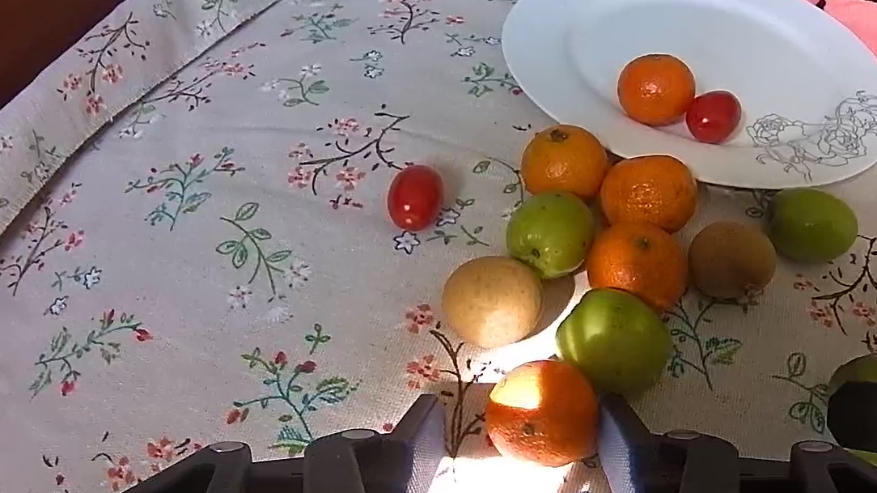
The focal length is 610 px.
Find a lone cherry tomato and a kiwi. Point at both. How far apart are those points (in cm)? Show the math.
Lone cherry tomato: pixel (413, 194), depth ~ 20.8 cm
Kiwi: pixel (730, 259), depth ~ 19.1 cm
Offset in the image plane ~ 10.9 cm
Depth offset = 20.8 - 19.1 = 1.7 cm
Straight-line distance = sqrt(offset in the image plane**2 + depth offset**2) = sqrt(10.9**2 + 1.7**2) = 11.0 cm
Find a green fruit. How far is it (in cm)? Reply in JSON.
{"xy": [813, 223], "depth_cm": 20.4}
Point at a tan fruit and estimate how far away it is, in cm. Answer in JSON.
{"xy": [492, 303], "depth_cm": 17.6}
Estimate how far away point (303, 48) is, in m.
0.292
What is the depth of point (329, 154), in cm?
23.7
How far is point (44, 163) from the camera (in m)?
0.213
